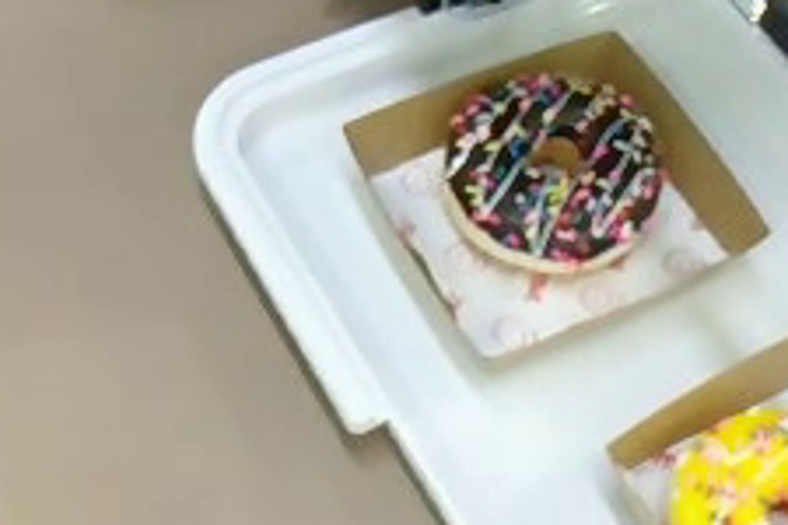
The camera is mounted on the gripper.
If the yellow donut near (765, 463) is the target, which direction of camera turn would correct the aim, right or left?
=> right
Which side of the sprinkled donut near (555, 180) would you tap to send it away from the middle of the picture, left or right?
=> left
Would a robot that believes the yellow donut near (765, 463) is further right than the sprinkled donut near (555, 180) in this view be mistaken?
=> no
